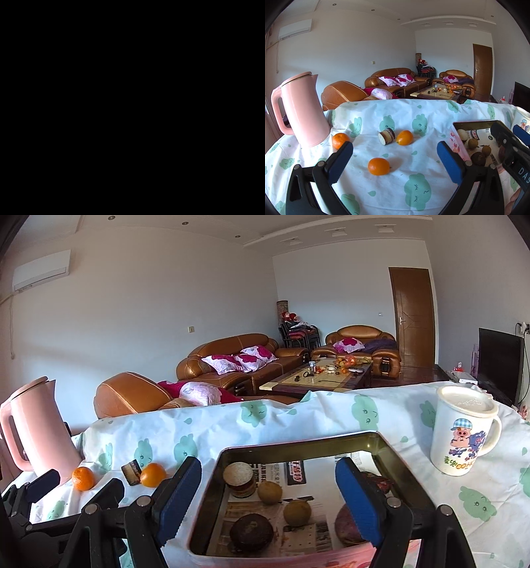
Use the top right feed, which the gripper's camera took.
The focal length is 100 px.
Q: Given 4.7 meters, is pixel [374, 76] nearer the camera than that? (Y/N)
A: Y
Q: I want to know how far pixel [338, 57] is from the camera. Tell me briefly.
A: 1.78 meters from the camera.
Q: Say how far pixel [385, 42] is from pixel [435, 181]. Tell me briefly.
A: Roughly 3.47 meters.
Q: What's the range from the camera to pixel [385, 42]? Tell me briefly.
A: About 2.64 meters from the camera.
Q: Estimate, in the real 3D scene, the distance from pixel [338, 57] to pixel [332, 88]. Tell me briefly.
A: Looks like 1.27 meters.
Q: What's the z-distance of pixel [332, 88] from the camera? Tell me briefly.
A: About 1.08 meters.
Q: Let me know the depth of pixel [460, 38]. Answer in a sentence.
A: It's 2.56 meters away.
